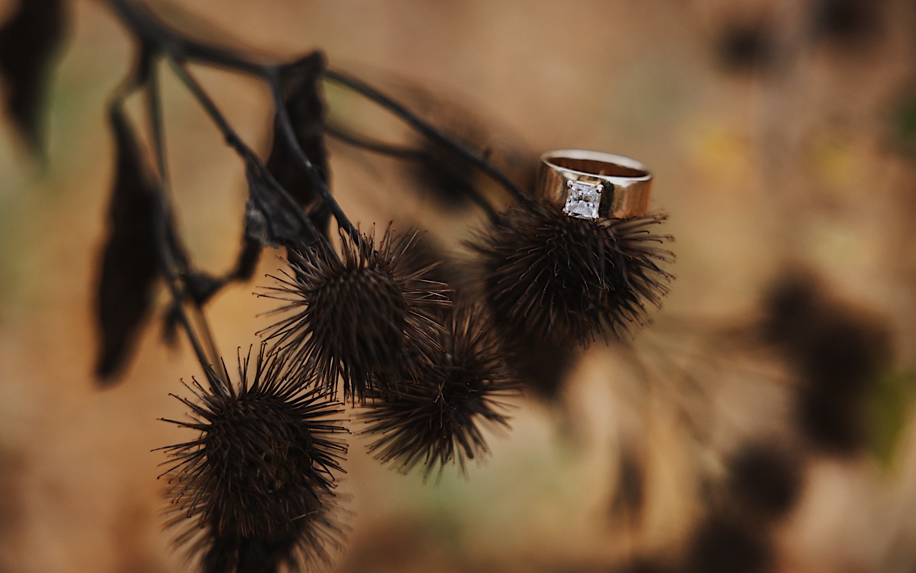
Operator: Calculate the distance from the spiky seed pod seen at (571, 273) to the gold ring band seen at (593, 183). Report lengths in cm.
Robot: approximately 1.6 cm
Operator: How far do you reckon the dried thistle head seen at (258, 470) is from the twig seen at (171, 243)? Report lengths in cm.
Robot: approximately 7.7 cm
Operator: Kindly provide the distance between the spot at pixel (609, 251) and the spot at pixel (560, 274). Report lengths in cm.
Robot: approximately 0.9 cm
Operator: Please tell me the depth of the spiky seed pod seen at (571, 273) as seen from the camera. Report lengths in cm.
Robot: approximately 15.7 cm
Operator: What is the distance between the camera and the spot at pixel (389, 335)? Report lengths in cm.
Robot: approximately 14.5 cm
Operator: Depth estimate for the twig seen at (171, 243), please. Report lengths in cm.
Robot: approximately 21.0 cm
Operator: Estimate how far the spot at pixel (814, 364) lies from the spot at pixel (389, 335) in the physical scene. Report lengths in cm.
Robot: approximately 18.6 cm
Operator: Distance of the gold ring band from the lens? Report lengths in cm.
Robot: approximately 16.1 cm
